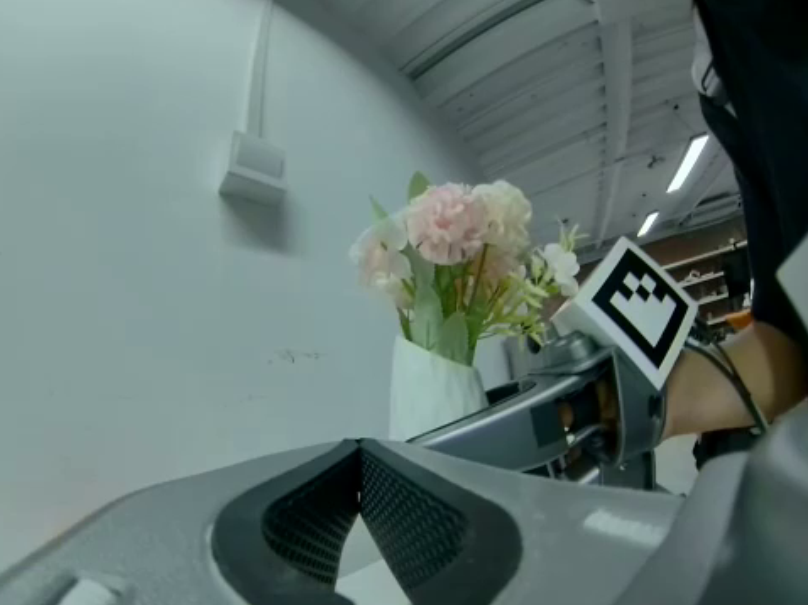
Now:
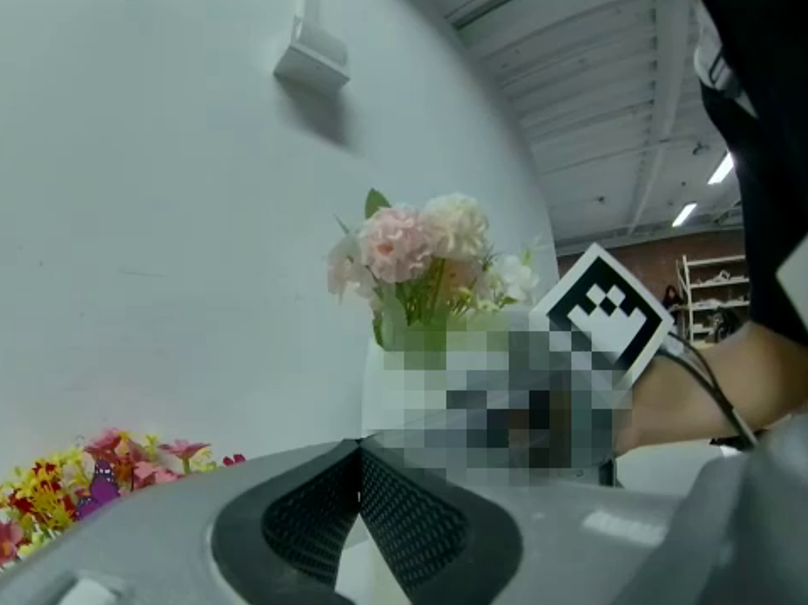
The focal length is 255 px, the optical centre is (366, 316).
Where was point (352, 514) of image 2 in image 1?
on the gripper
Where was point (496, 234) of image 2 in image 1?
hidden
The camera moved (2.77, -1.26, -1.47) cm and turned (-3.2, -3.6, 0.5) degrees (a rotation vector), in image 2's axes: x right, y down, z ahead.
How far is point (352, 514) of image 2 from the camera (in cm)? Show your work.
Match in image 1: it moves with the camera, so can't triangulate
Estimated depth ≈ 9.4 cm
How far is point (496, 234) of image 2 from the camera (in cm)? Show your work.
Match in image 1: hidden, so can't triangulate
Estimated depth ≈ 60.3 cm
